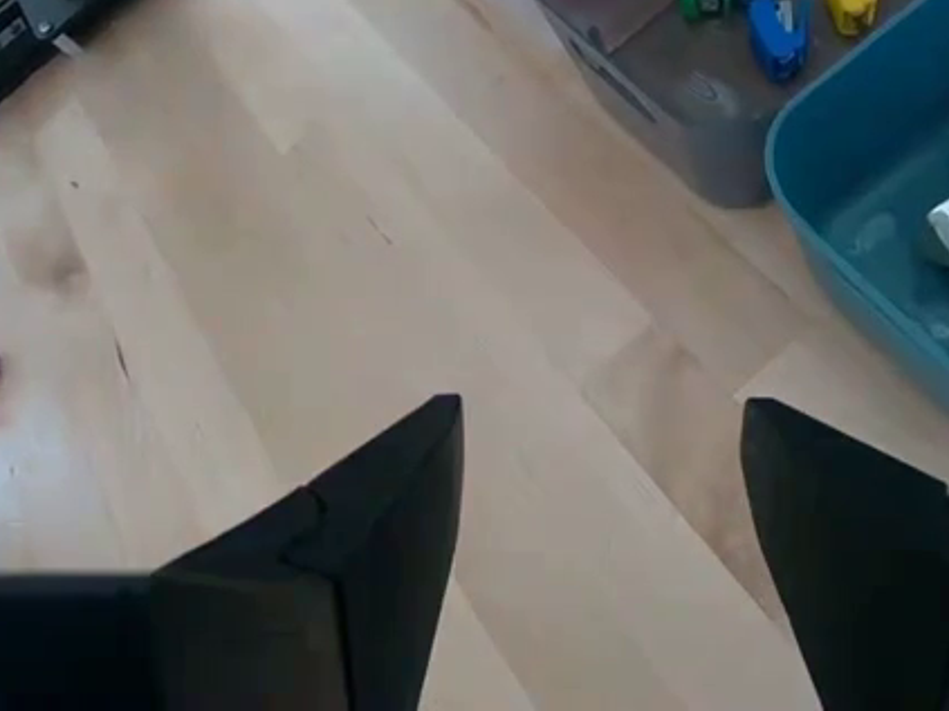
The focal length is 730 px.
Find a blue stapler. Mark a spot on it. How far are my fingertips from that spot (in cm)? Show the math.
Where the fingertips would meet: pixel (611, 429), depth ≈ 10.9 cm
Blue stapler: pixel (777, 28), depth ≈ 33.6 cm
Ahead = object depth − fingertip depth = 33.6 − 10.9 = 22.7 cm
Right of the fingertips ≈ 9.9 cm
Down from the fingertips ≈ -14.6 cm
Distance = √(ahead² + right² + down²) = √(22.7² + 9.9² + (-14.6)²) = 28.7 cm
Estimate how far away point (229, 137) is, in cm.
45.9
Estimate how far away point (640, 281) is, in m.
0.335
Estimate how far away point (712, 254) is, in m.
0.329
